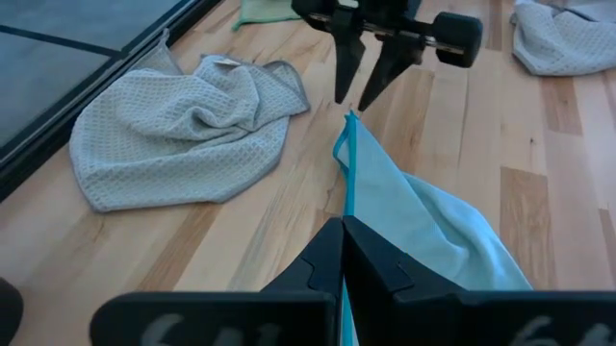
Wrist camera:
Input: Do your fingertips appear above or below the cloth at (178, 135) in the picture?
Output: In the picture, the fingertips are below the cloth at (178, 135).
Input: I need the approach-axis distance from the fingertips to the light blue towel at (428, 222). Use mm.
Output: That'd be 158 mm.
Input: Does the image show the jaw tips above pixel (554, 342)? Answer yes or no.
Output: Yes.
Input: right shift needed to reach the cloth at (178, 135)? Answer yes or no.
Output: no
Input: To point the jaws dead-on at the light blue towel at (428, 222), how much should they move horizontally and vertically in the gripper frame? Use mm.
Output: The gripper should go 97 mm to the right and 82 mm down.
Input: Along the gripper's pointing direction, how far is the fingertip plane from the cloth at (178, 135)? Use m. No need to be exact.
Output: Estimated 0.24 m.
